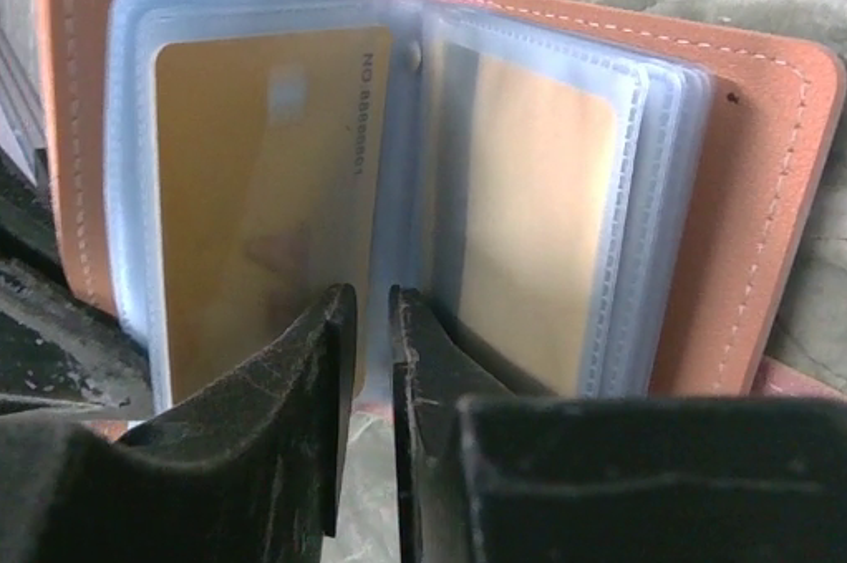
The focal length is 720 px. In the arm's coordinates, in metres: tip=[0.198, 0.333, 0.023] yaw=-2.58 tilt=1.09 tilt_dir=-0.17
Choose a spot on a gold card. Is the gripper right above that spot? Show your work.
Gold card: pixel (271, 100)
Where the gripper would land: (430, 287)
Offset right in the picture ≈ 0.014 m (as if seen from straight overhead; perspective puts the point's pixel left of the landing spot)
Offset up in the picture ≈ 0.043 m
Picture right, in the arm's axes = (cos(yaw), sin(yaw)) = (cos(-2.58), sin(-2.58)) = (-0.846, -0.533)
Picture up, in the arm's axes = (-sin(yaw), cos(yaw)) = (0.533, -0.846)
Move = offset right × picture right + offset up × picture up = 0.014 × (-0.846, -0.533) + 0.043 × (0.533, -0.846) = (0.011, -0.044) m
Target = tip + move = (0.198, 0.333) + (0.011, -0.044) = (0.209, 0.289) m
Length of the move = √(0.011² + (-0.044)²) = 0.045 m
Lined up (within 0.02 m)? 0.045 ≥ 0.02, so no
